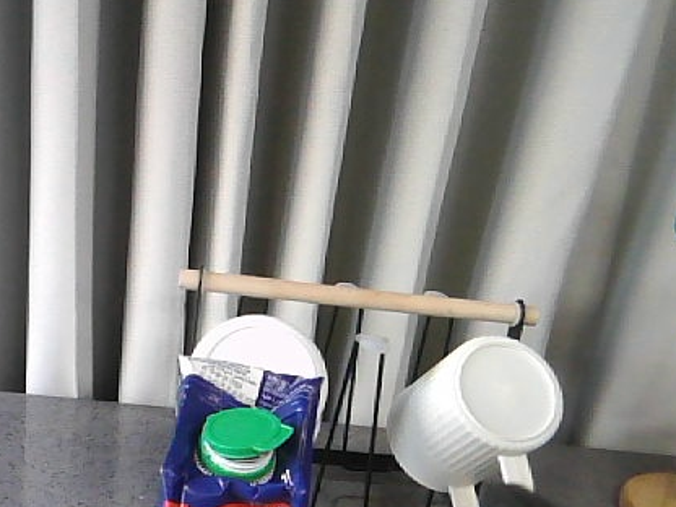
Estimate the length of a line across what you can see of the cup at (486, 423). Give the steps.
Physical size ~ 11.5 cm
Endpoints: (415, 480), (552, 372)
Size in pixels = sqrt((552 - 415)**2 + (480 - 372)**2) = 174 px
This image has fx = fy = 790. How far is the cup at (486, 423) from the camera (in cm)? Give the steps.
Depth = focal length * physical size / size in pixels = 790 * 11.5 / 174 = 52.2 cm
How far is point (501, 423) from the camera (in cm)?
47.3
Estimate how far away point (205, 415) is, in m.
0.317
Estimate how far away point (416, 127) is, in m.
0.638
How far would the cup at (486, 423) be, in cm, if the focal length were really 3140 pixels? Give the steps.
Depth = focal length * physical size / size in pixels = 3140 * 11.5 / 174 = 207.5 cm
